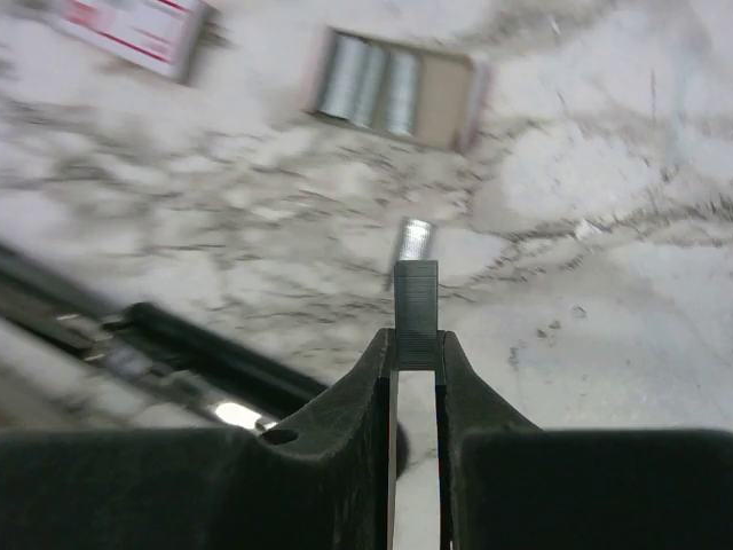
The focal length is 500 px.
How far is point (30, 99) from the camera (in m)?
0.253
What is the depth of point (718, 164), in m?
0.212
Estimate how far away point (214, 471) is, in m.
0.032
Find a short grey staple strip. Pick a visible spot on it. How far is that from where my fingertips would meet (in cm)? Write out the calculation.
Where the fingertips would meet: pixel (421, 341), depth ≈ 14.9 cm
Short grey staple strip: pixel (414, 272), depth ≈ 14.4 cm
Forward = object depth - fingertip depth = 14.4 - 14.9 = -0.5 cm
Right of the fingertips ≈ -0.2 cm
Down from the fingertips ≈ -2.1 cm
Total distance = √(forward² + right² + down²) = √((-0.5)² + (-0.2)² + (-2.1)²) = 2.2 cm
